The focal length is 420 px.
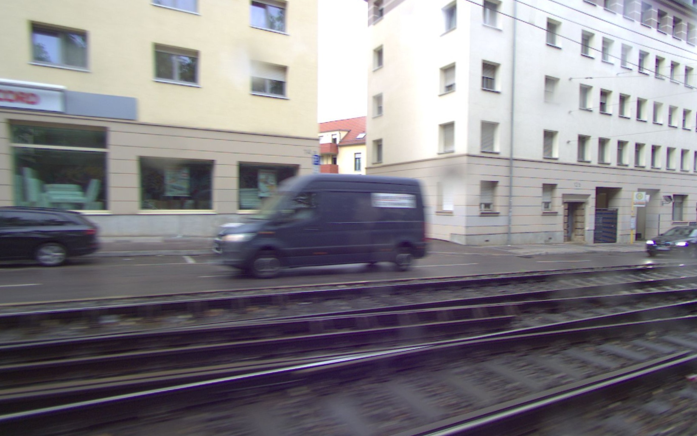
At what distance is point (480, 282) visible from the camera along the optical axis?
9.15 m

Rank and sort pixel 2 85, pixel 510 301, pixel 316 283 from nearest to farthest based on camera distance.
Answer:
pixel 510 301 < pixel 316 283 < pixel 2 85

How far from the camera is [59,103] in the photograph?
50.7 ft

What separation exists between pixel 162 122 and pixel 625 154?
90.8 ft

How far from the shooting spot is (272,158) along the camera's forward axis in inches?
750

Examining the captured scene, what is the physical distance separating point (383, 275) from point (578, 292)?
4.11 meters

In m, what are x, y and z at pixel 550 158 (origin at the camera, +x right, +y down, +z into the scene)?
(11.51, -3.25, 23.22)

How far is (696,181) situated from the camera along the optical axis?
3166 centimetres

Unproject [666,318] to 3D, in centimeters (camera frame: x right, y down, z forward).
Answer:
(475, 144, 595)

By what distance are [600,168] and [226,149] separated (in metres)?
22.5

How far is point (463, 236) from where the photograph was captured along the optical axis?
67.6 ft

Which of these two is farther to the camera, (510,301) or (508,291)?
(508,291)

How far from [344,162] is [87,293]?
5088 centimetres

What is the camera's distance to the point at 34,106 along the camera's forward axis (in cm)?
1511

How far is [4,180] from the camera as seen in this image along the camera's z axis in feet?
48.7

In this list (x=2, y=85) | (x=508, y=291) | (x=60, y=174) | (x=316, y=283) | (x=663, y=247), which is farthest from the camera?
(x=60, y=174)

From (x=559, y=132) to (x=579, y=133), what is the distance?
96.2 inches

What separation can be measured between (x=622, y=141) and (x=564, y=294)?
25315mm

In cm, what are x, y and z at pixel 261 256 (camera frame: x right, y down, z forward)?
(-207, 89, 1015)

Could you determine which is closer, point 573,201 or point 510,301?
point 510,301

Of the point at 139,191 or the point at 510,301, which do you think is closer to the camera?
the point at 510,301

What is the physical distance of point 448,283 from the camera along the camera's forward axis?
8.67m

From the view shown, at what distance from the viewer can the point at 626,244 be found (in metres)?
23.7
